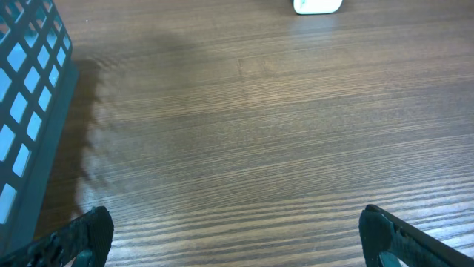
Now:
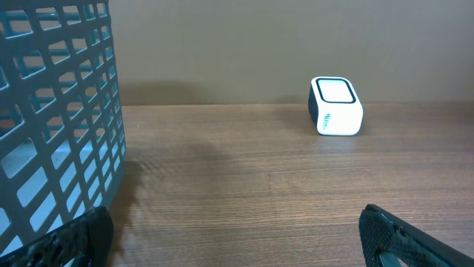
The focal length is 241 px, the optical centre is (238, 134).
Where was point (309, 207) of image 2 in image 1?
[282, 87]
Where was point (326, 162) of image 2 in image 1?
[302, 42]
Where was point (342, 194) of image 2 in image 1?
[316, 73]
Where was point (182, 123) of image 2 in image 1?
[139, 14]
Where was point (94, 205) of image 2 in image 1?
[41, 99]
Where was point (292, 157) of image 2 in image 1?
[266, 40]
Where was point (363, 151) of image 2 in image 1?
[342, 29]
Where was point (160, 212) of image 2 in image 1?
[125, 106]
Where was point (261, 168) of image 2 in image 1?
[231, 54]
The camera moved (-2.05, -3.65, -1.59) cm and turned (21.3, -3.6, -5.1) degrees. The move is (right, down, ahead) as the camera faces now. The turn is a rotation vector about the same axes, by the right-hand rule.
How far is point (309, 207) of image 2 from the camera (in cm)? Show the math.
In image 1: (282, 87)
Lens distortion: small
Corrected for the turn = (282, 87) rotated by (-21.3, 3.6, 5.1) degrees = (298, 182)
Disparity in y = 182 - 207 = -25 px
Pixels from centre = 182 - 134 = 48 px
Depth = (focal length * move down - pixels from centre * move ahead) / disparity = (241 * (-3.65) - 48 * (-1.59)) / (-25) = (-879.65 - (-76.32)) / (-25) = -803.33 / (-25) = 32.1 cm
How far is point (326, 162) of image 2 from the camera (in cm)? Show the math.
In image 1: (302, 42)
Lens distortion: small
Corrected for the turn = (302, 42) rotated by (-21.3, 3.6, 5.1) degrees = (318, 141)
Disparity in y = 141 - 162 = -21 px
Pixels from centre = 141 - 134 = 7 px
Depth = (focal length * move down - pixels from centre * move ahead) / disparity = (241 * (-3.65) - 7 * (-1.59)) / (-21) = (-879.65 - (-11.13)) / (-21) = -868.52 / (-21) = 41.4 cm
